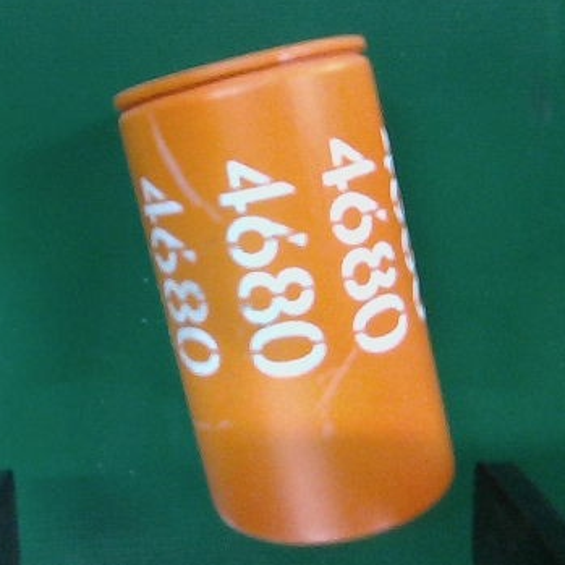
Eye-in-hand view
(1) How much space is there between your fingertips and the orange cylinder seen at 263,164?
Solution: Roughly 7.8 cm.
